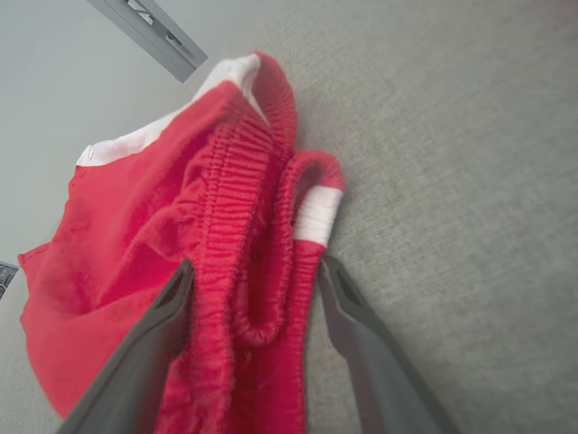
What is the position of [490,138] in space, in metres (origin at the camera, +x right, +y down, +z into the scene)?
(0.052, -0.020, 0.083)

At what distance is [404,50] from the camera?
0.374 feet

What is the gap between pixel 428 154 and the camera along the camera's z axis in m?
0.092

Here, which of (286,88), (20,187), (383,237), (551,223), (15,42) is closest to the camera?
(551,223)

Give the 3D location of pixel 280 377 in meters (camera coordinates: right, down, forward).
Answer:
(-0.002, 0.049, 0.087)

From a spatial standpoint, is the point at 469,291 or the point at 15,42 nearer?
the point at 469,291

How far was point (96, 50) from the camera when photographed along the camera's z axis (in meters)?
0.505

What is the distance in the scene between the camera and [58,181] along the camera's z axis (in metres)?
0.695

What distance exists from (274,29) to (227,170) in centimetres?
14.4

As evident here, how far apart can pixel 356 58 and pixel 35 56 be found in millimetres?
638

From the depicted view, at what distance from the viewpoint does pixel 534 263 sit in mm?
66

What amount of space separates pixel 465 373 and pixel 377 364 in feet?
0.059

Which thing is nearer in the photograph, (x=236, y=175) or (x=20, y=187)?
(x=236, y=175)

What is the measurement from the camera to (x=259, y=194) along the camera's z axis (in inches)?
3.92

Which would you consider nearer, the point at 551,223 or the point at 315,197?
the point at 551,223

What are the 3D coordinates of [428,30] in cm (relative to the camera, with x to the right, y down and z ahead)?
(4.8, -6.5, 11.2)

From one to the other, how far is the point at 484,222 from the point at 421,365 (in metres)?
0.037

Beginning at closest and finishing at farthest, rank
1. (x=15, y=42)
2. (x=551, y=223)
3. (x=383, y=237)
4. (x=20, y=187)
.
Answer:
(x=551, y=223)
(x=383, y=237)
(x=15, y=42)
(x=20, y=187)

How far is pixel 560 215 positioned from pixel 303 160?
66 millimetres

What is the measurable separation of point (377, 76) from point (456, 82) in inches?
1.15

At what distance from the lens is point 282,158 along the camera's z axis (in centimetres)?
11.0

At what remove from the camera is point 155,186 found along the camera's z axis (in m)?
0.115

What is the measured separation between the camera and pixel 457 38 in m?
0.104
